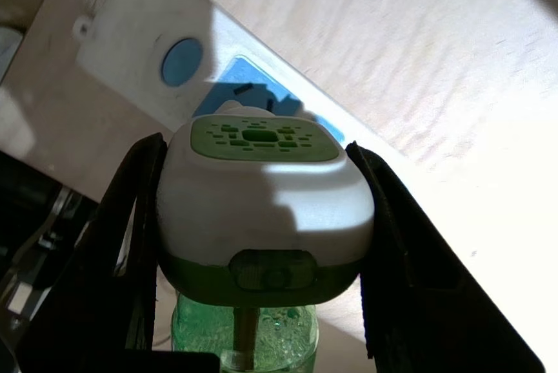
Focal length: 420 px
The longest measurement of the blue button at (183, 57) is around 0.025 m.
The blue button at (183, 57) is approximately 0.016 m in width.
